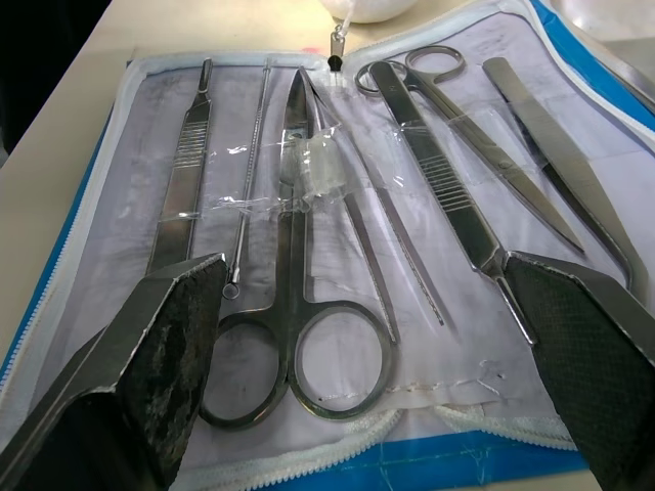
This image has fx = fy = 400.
Tell me which of the spot at pixel (309,114) and the instruments near (297,237) sits nearer to the lens.
instruments near (297,237)
How much distance separates the camera from the spot at pixel (550,127)? (Unit: millimetres)
124
Does the camera see the spot at pixel (356,286) from a shorter distance than the spot at pixel (146,46)? Answer yes or no.
Yes.
